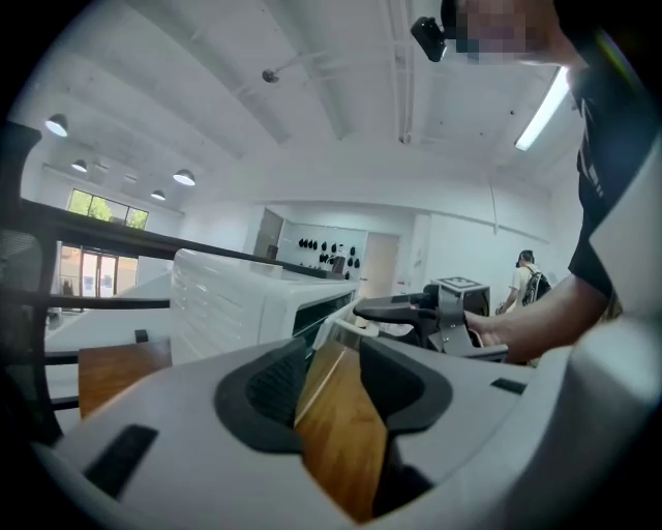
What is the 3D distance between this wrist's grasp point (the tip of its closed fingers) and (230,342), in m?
0.12

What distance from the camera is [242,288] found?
0.13 meters

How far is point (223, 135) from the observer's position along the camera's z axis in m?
2.54

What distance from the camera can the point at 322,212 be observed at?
171.15 inches

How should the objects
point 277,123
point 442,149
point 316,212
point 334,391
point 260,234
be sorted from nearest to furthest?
1. point 334,391
2. point 442,149
3. point 277,123
4. point 260,234
5. point 316,212

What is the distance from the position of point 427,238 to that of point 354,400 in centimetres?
229.4

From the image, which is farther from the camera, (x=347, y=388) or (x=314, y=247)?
(x=314, y=247)

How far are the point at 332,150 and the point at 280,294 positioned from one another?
3.24 meters

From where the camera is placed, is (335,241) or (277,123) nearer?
(277,123)

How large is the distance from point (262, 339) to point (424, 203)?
2489 mm

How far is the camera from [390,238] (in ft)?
13.24

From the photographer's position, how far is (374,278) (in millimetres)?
4070

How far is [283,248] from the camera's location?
15.617 ft

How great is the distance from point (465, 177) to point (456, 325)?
2906 millimetres

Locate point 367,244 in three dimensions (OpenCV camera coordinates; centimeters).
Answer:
(99.7, -51.0, 420.1)

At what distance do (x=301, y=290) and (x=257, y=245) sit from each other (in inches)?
160.74

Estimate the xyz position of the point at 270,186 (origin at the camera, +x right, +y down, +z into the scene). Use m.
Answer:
(-1.265, -1.590, 2.924)

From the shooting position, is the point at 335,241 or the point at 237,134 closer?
the point at 237,134

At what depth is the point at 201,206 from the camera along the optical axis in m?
4.02

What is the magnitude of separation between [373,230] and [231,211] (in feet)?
12.39

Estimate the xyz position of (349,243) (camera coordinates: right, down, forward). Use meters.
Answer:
(0.492, -0.547, 4.305)

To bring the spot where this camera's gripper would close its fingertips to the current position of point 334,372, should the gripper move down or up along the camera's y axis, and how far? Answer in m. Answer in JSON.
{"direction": "down", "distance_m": 0.274}

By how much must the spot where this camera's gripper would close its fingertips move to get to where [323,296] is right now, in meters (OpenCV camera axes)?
(-0.019, -0.009, 0.096)

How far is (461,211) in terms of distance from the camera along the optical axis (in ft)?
5.81

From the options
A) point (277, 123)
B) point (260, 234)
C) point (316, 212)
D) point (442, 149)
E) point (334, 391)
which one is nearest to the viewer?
point (334, 391)

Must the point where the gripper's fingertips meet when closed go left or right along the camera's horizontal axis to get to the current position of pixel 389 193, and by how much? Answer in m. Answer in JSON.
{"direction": "right", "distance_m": 0.861}

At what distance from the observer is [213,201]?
143.26 inches
